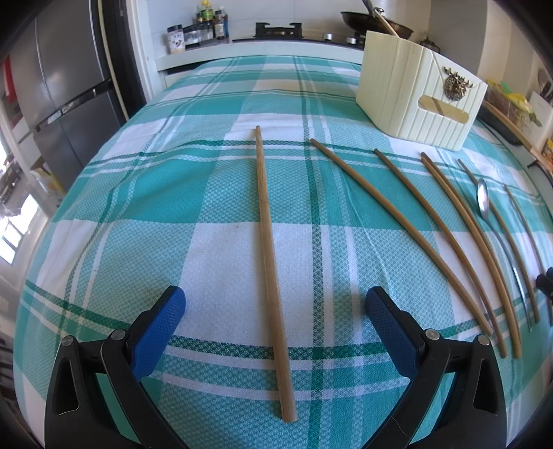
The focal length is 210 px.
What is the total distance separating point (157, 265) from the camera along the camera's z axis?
118mm

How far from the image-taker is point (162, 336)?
3.04 inches

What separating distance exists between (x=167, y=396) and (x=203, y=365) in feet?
0.098

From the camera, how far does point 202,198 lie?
150mm

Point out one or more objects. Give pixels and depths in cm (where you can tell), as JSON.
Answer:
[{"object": "spoon", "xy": [484, 204]}, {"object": "fridge", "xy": [66, 86]}, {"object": "green plaid tablecloth", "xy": [166, 193], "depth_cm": 15.3}]

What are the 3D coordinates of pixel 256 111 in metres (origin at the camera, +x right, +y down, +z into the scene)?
(-0.022, -0.145, 0.235)

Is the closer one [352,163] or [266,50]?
[352,163]

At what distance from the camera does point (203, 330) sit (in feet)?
0.319

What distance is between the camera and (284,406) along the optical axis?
7.4 centimetres

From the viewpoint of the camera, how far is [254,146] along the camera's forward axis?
7.37 inches

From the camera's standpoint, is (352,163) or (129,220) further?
(352,163)

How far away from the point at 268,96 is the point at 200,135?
131 mm

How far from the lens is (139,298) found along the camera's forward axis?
105 millimetres

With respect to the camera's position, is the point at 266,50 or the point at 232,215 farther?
the point at 266,50

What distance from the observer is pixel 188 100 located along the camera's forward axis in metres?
0.281

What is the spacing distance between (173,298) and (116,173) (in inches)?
6.72

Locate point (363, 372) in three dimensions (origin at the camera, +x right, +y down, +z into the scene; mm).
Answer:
(45, 73, 83)

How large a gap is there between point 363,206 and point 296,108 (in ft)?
0.556
